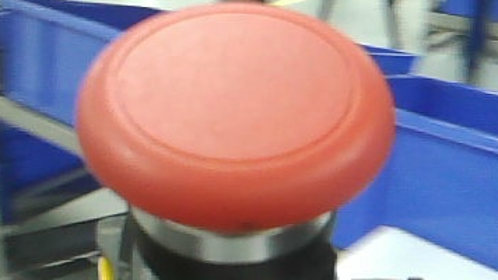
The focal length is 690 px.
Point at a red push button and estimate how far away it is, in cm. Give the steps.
Pixel: (231, 115)
Edges: (77, 117), (393, 117)
Span in the image = 393 - 77 = 316 px
Real span ≈ 4.3 cm
Depth = focal length * real span / span in the image = 690 * 4.3 / 316 = 9.4 cm
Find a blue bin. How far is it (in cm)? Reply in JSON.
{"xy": [58, 38], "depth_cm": 105.9}
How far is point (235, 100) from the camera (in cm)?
9.2
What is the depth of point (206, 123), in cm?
8.9
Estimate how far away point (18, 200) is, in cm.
140.5
